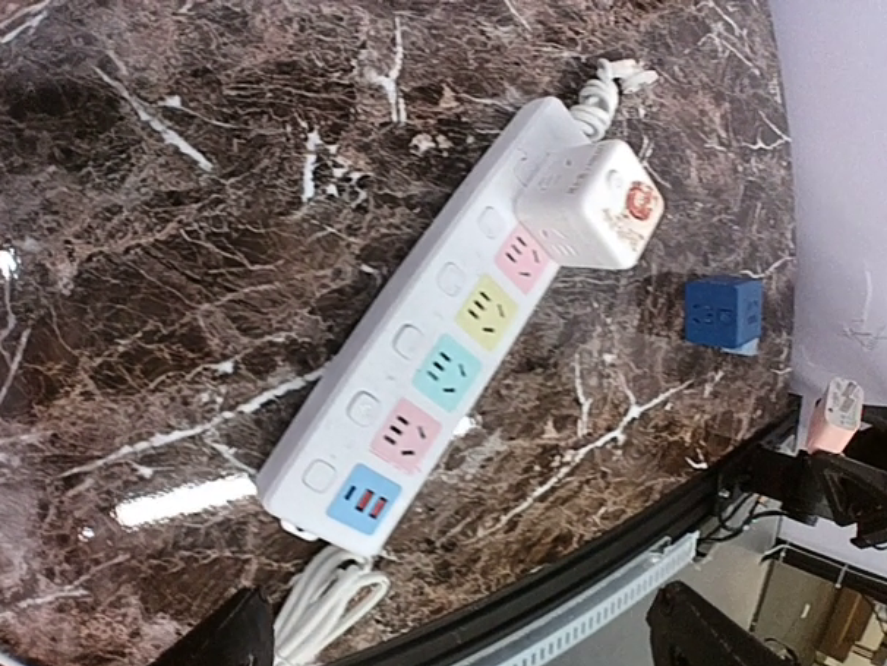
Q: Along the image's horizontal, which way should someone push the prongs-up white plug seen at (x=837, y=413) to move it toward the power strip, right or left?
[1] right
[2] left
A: [2]
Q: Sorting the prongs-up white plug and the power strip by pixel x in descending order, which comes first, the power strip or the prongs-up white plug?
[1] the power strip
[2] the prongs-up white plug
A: [2]
